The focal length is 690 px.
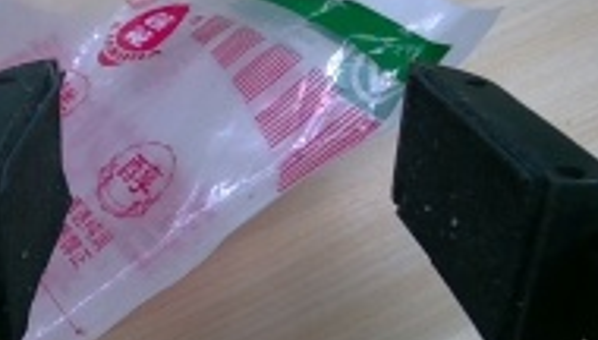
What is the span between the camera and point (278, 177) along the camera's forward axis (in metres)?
0.145

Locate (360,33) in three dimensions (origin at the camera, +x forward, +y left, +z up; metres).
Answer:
(0.161, -0.014, 0.032)

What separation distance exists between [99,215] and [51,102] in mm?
54

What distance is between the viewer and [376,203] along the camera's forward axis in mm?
202

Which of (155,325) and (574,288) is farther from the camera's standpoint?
(155,325)

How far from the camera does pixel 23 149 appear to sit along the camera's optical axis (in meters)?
0.082

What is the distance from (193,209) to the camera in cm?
14.1

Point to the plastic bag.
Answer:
(149, 114)

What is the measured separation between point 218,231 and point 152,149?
28 mm

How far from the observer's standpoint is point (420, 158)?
10.9 centimetres

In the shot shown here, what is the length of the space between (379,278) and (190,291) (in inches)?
1.97

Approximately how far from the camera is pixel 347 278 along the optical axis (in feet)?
0.619

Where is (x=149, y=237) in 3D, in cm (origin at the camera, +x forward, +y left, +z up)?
(13.9, 3.1, -1.4)

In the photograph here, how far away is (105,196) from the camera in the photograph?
0.148 m

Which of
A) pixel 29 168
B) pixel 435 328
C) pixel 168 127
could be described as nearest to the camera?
pixel 29 168

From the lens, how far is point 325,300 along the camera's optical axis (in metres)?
0.185

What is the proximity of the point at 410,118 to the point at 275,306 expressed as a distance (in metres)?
0.086

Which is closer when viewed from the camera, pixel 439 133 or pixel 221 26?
pixel 439 133
